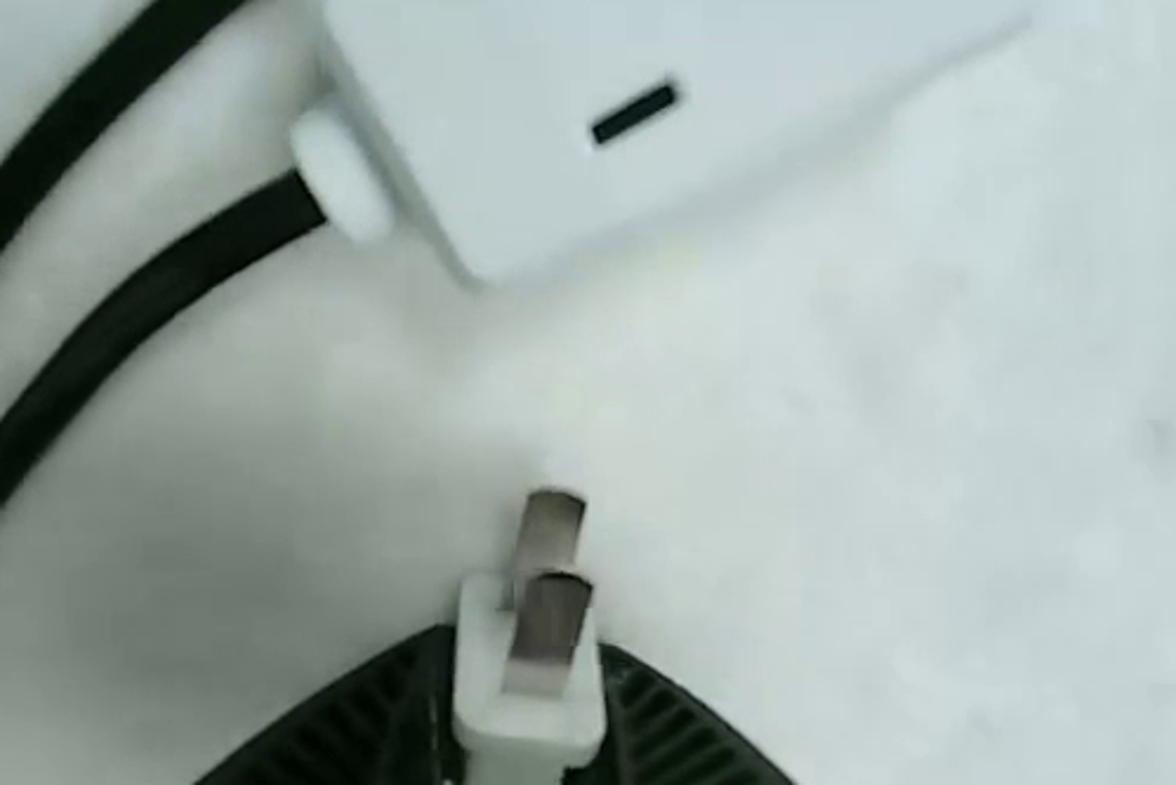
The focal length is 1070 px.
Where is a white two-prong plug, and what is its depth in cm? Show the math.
Location: (531, 720)
Endpoints: (453, 698), (601, 703)
Size in the image = √((601 − 453)² + (703 − 698)²) = 148 px
Real size ≈ 1.6 cm
Depth = focal length × real size ÷ size in the image = 1070 × 1.6 ÷ 148 = 11.6 cm
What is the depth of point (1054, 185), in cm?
10.1
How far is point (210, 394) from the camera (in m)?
0.113
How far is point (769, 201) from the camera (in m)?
0.103
